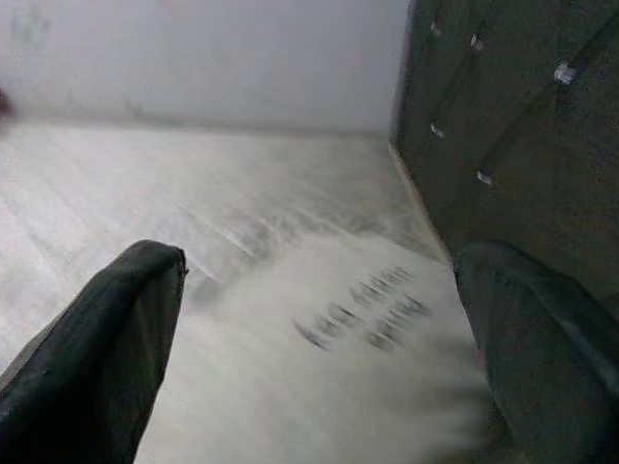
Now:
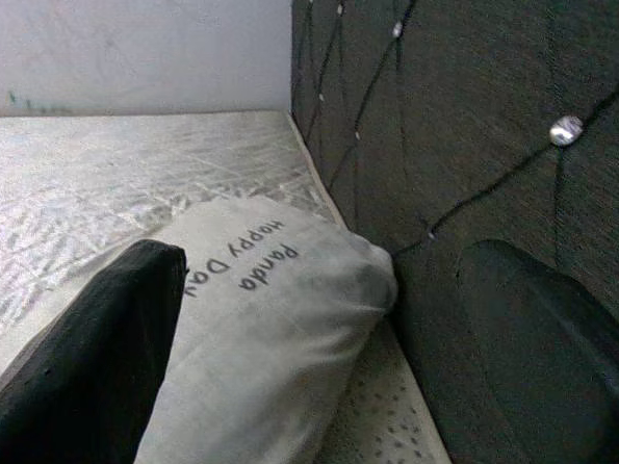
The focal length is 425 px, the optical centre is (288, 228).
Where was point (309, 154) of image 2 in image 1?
[414, 187]
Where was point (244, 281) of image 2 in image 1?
[375, 337]
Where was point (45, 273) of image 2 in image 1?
hidden
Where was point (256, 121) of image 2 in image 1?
[355, 145]
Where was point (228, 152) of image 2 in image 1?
[327, 176]
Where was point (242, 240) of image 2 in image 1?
[366, 287]
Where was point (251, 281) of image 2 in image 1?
[382, 338]
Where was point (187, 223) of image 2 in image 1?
[305, 257]
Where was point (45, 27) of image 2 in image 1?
[166, 42]
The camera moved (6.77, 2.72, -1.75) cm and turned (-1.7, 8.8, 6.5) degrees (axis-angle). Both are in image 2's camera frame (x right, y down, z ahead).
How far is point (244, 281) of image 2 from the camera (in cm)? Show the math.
Match in image 1: (375, 337)
Lens distortion: small
With the camera's turn undone = (375, 337) rotated by (1.7, -8.8, -6.5) degrees = (319, 315)
Disparity in x = 319 - 244 = 75 px
Pixels from centre = 319 - 288 = 31 px
Depth = (focal length · move right - pixels from centre · move ahead) / disparity = (425 · 6.77 - 31 · (-1.75)) / 75 = (2877.25 - (-54.25)) / 75 = 2931.5 / 75 = 39.1 cm
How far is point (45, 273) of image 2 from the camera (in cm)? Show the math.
Match in image 1: hidden, so can't triangulate
Depth by eye ≈ 64.7 cm
